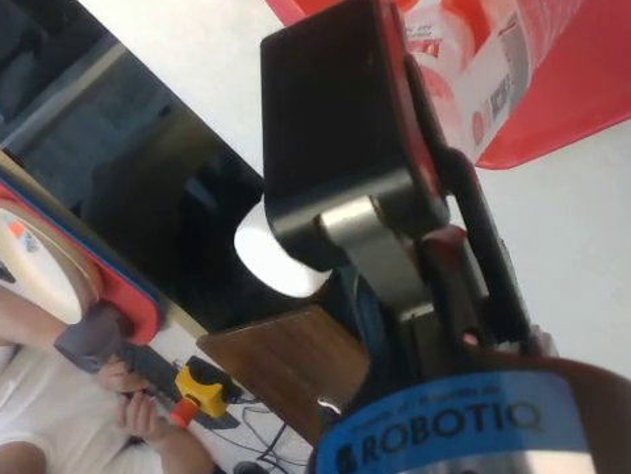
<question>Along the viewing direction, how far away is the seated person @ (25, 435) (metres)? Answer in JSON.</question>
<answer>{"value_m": 1.711}</answer>
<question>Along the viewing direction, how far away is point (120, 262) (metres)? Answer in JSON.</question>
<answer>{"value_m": 1.196}</answer>
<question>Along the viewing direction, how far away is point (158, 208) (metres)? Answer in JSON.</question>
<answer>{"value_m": 1.626}</answer>
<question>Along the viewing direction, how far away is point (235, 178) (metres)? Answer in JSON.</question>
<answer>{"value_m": 1.766}</answer>
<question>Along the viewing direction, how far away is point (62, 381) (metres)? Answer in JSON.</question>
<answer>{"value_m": 1.763}</answer>
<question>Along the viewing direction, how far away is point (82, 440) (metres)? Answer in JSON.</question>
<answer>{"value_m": 1.749}</answer>
